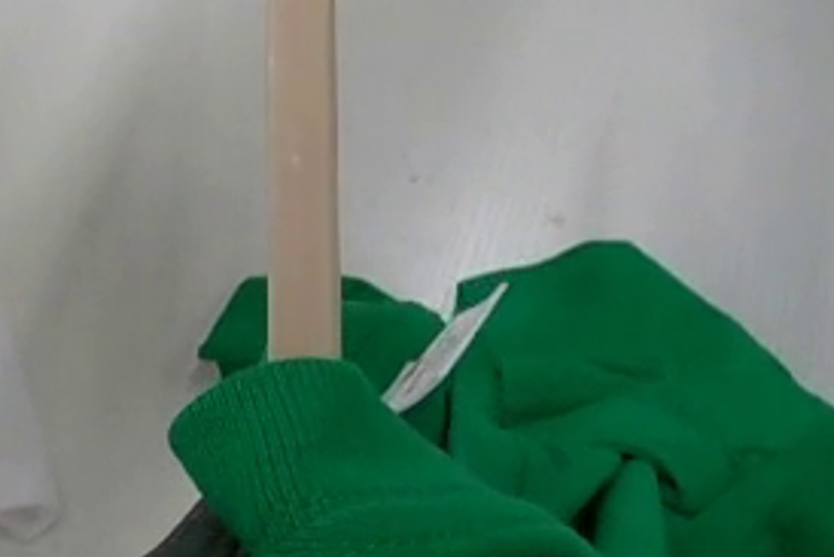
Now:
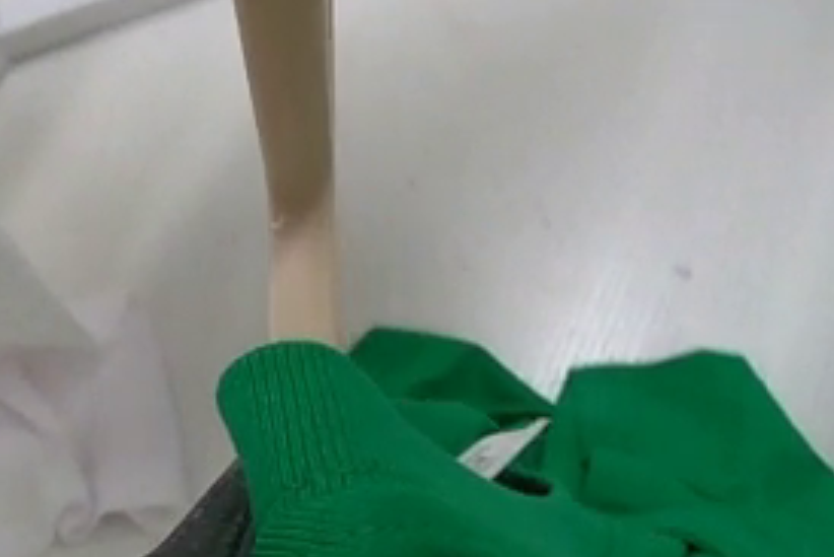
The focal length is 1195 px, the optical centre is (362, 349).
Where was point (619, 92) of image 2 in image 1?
[477, 38]
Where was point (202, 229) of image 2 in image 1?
[49, 207]
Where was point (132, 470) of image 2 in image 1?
out of view
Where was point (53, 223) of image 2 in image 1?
out of view
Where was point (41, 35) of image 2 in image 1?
out of view
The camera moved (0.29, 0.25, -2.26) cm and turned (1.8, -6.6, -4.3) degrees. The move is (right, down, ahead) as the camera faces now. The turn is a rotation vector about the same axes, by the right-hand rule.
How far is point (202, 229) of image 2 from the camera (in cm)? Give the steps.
Same point in image 1: (49, 207)
Lens distortion: small
Corrected for the turn = (49, 207) rotated by (-1.8, 6.6, 4.3) degrees = (203, 230)
Disparity in x = 203 - 202 = 1 px, too small to triangulate
Depth by eye ~ 53.8 cm
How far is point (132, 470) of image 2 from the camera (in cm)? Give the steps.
Same point in image 1: out of view, so can't triangulate
Depth by eye ~ 47.2 cm
